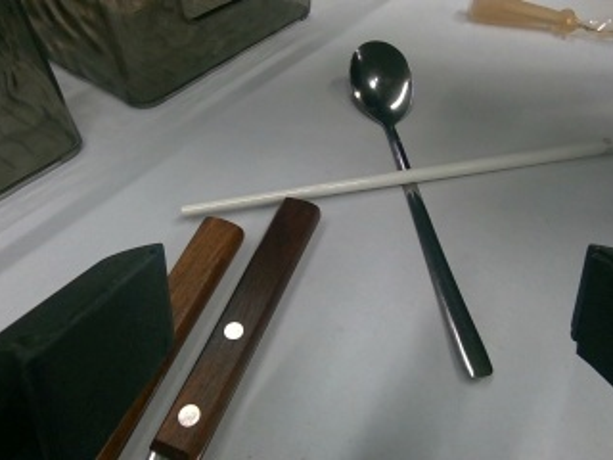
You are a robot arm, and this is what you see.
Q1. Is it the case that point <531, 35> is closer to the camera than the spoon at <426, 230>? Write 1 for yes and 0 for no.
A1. 0

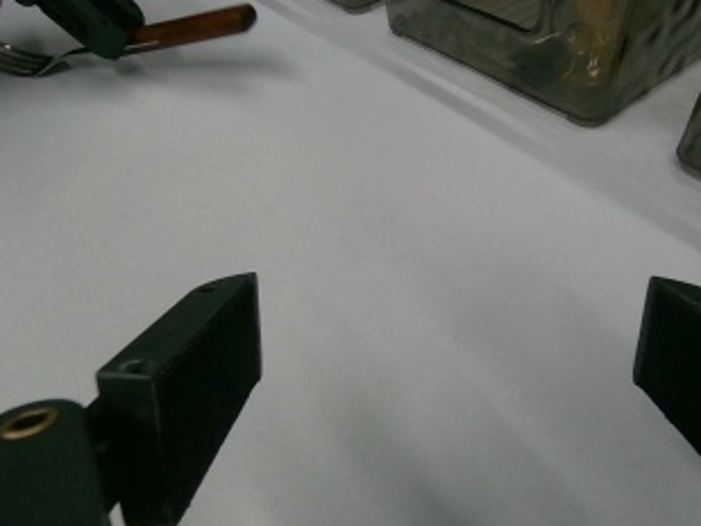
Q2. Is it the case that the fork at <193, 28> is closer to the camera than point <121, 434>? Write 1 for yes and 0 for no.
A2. 0

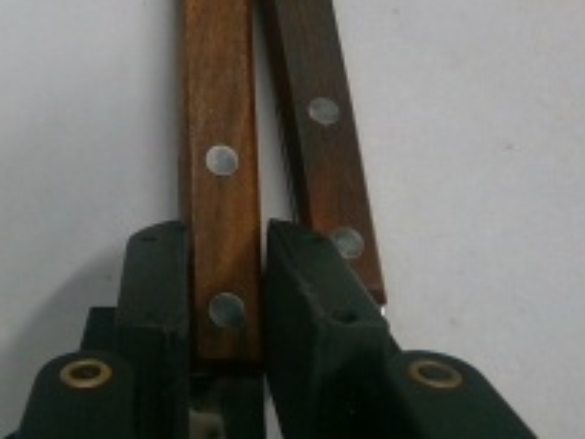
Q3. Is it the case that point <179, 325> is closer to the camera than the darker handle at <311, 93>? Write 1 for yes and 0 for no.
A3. 1

